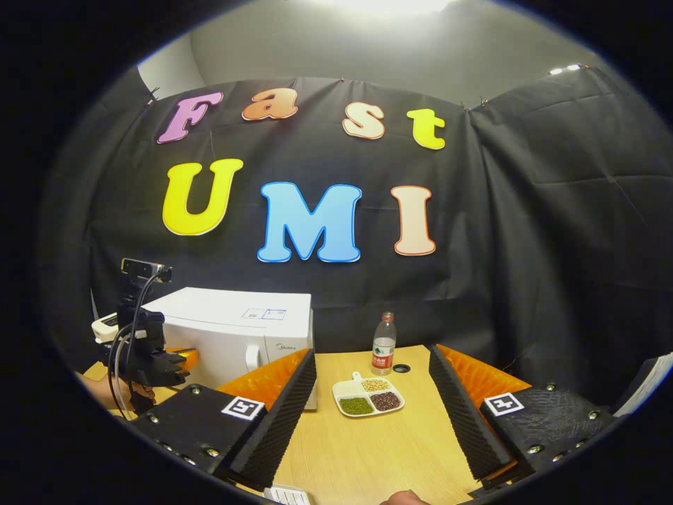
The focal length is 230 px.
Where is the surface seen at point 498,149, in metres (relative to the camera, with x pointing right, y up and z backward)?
(0.702, 0.543, -0.710)

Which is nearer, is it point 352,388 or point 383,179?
point 352,388

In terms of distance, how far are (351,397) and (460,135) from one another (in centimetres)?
127.8

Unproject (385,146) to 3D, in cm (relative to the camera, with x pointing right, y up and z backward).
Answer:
(18.4, 48.6, -79.9)

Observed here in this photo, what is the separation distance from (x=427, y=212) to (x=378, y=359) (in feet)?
2.06

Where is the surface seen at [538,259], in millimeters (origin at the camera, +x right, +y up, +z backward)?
(728, -27, -574)

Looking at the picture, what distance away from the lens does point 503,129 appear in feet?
2.16

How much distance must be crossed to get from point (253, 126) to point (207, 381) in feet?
3.08

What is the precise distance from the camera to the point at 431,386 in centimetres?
45.6

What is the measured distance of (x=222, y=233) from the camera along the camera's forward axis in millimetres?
703

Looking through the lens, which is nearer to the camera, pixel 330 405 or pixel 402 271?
pixel 330 405

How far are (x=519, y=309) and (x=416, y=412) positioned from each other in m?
0.60

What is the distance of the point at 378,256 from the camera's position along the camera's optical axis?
2.550ft

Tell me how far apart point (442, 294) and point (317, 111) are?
988 millimetres

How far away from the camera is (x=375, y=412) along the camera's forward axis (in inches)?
14.25

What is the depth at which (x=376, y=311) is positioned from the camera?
76.6 cm

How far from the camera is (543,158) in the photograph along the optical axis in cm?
49.5

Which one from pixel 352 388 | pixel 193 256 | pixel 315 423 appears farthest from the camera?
pixel 193 256

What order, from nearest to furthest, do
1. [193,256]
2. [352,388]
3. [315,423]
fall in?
[315,423] < [352,388] < [193,256]

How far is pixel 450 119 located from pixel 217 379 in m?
1.44

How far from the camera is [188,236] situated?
2.228 feet

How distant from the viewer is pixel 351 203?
77.2 centimetres

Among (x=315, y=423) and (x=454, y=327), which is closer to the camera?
(x=315, y=423)
